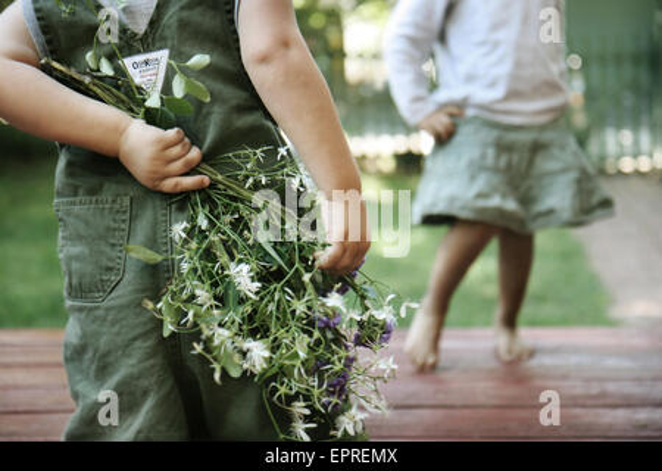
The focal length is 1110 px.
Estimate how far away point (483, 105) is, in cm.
172.4
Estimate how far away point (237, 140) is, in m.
1.241
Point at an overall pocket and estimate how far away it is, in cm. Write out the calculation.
Pixel: (91, 245)
Edge pixels: (87, 300), (97, 196)
Size in pixels = sqrt((97 - 87)^2 + (300 - 196)^2) = 104 px
Physical size: about 11.7 cm
Depth = focal length * physical size / size in pixels = 1110 * 11.7 / 104 = 124.9 cm
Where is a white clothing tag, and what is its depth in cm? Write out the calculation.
Pixel: (149, 69)
Edge pixels: (133, 78), (169, 53)
Size in pixels = sqrt((169 - 133)^2 + (78 - 53)^2) = 44 px
Physical size: about 4.9 cm
Depth = focal length * physical size / size in pixels = 1110 * 4.9 / 44 = 123.6 cm
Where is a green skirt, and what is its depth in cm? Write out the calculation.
Pixel: (511, 178)
Edge pixels: (422, 175), (598, 181)
Size in pixels = sqrt((598 - 422)^2 + (181 - 175)^2) = 176 px
Physical size: about 27.3 cm
Depth = focal length * physical size / size in pixels = 1110 * 27.3 / 176 = 172.2 cm
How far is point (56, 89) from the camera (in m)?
1.202
